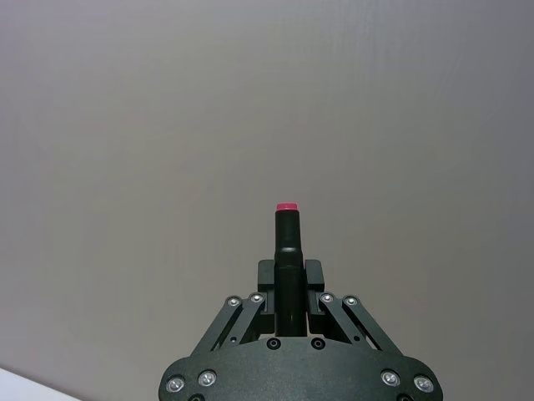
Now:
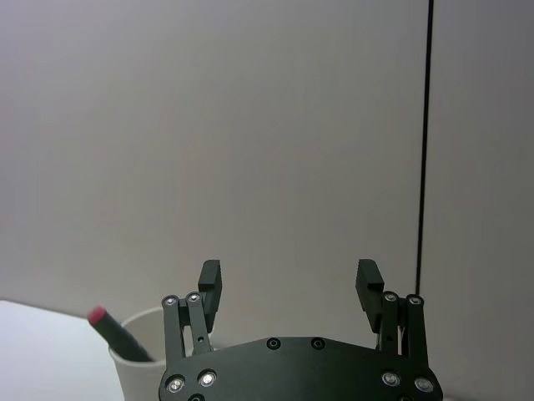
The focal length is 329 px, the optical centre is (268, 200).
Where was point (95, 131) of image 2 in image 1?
[142, 133]
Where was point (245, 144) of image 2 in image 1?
[375, 176]
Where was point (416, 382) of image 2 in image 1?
on the gripper
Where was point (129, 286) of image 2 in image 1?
[148, 357]
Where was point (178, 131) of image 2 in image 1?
[269, 146]
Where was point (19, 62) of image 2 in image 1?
[54, 34]
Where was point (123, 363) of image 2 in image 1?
out of view
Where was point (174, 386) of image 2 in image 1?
on the gripper
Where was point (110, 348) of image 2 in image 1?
out of view
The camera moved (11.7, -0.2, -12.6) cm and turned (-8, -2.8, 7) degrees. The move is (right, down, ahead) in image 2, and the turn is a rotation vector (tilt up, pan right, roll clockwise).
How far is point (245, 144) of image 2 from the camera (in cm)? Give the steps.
In image 1: (375, 176)
Lens distortion: small
Without the rotation = (375, 176) rotated by (8, 2.8, -7) degrees = (389, 114)
Parallax in x = 389 - 245 = 144 px
Pixels from centre = 389 - 268 = 121 px
Depth = (focal length * move right - pixels from centre * move ahead) / parallax = (329 * 11.7 - 121 * (-12.6)) / 144 = (3849.3 - (-1524.6)) / 144 = 5373.9 / 144 = 37.3 cm
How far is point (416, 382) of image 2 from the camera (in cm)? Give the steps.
In image 1: it moves with the camera, so can't triangulate
Depth by eye ~ 10.5 cm
